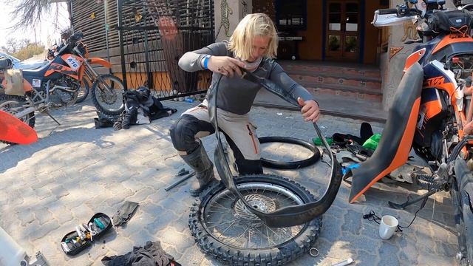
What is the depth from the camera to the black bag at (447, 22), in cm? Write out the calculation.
Edge pixels: (427, 21), (472, 19)
True size across the line of sight ≈ 30.9 cm
Size in the image = √((472 − 427)² + (21 − 19)²) = 45 px
Focal length ≈ 330 px
Depth = focal length × true size / size in the image = 330 × 30.9 / 45 = 226.6 cm
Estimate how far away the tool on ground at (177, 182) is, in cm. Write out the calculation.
Edge pixels: (164, 190), (194, 172)
True size across the line of sight ≈ 33.5 cm
Size in the image = √((194 − 164)² + (190 − 172)²) = 35 px
Depth = focal length × true size / size in the image = 330 × 33.5 / 35 = 315.9 cm
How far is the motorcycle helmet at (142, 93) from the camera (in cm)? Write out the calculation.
Edge pixels: (141, 86), (146, 100)
True size across the line of sight ≈ 25.5 cm
Size in the image = √((146 − 141)² + (100 − 86)²) = 15 px
Depth = focal length × true size / size in the image = 330 × 25.5 / 15 = 561.0 cm
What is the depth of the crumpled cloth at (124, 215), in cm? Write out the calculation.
Edge pixels: (132, 201), (115, 227)
True size across the line of sight ≈ 24.8 cm
Size in the image = √((132 − 115)² + (227 − 201)²) = 31 px
Depth = focal length × true size / size in the image = 330 × 24.8 / 31 = 264.0 cm
